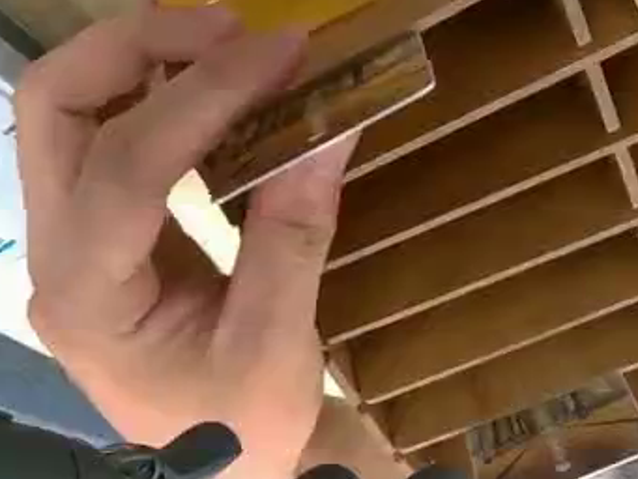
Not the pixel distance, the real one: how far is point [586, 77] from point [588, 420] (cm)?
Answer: 10.6
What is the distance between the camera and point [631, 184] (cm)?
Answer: 22.0
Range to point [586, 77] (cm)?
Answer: 20.8
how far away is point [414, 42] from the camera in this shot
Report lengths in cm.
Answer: 18.9
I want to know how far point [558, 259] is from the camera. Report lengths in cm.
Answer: 25.2
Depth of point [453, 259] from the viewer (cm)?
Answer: 24.2
